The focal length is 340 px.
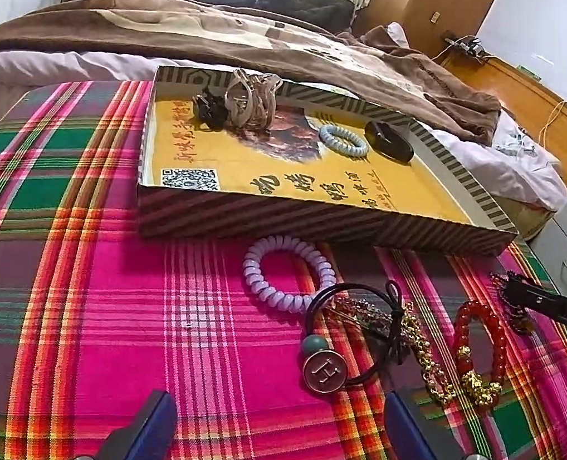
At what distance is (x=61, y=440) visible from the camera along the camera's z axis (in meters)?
0.089

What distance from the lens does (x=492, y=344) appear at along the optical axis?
201mm

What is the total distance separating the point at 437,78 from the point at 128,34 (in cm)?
137.0

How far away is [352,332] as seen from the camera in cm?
17.1

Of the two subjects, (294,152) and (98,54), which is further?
(98,54)

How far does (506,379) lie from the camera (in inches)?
7.07

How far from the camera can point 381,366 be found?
6.28 inches

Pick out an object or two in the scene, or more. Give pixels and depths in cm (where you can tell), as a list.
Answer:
- brown blanket (203, 30): 88.8 cm
- pale blue coil tie (342, 139)
- lilac coil tie (287, 275)
- gold chain (426, 359)
- red bead bracelet (476, 342)
- yellow-floored tray (320, 225): 20.3 cm

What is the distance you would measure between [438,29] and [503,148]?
132.0cm

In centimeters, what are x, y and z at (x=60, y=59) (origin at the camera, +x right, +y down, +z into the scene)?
(-41.1, -35.4, 49.4)

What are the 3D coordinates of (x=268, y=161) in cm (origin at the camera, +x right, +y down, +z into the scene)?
(-1.2, -5.5, 27.0)

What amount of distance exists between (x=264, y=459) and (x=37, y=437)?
0.301ft

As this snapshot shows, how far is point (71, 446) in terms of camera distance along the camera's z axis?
0.089m

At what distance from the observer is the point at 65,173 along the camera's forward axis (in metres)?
0.202

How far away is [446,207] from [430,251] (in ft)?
0.325

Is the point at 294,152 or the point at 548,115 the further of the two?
the point at 548,115

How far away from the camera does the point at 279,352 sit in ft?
0.491

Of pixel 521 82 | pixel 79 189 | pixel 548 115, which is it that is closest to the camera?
pixel 79 189
